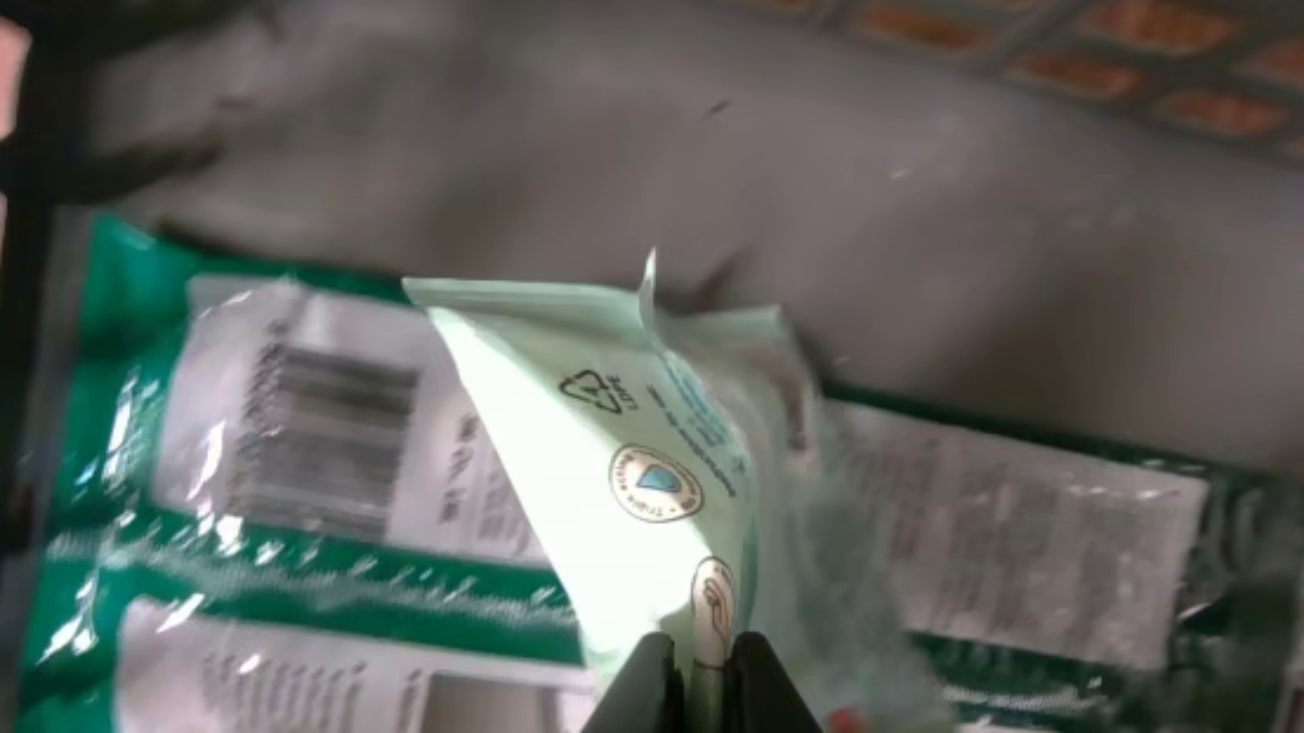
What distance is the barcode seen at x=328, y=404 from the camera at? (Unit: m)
Around 0.157 meters
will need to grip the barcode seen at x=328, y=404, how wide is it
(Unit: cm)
Around 3.1 centimeters
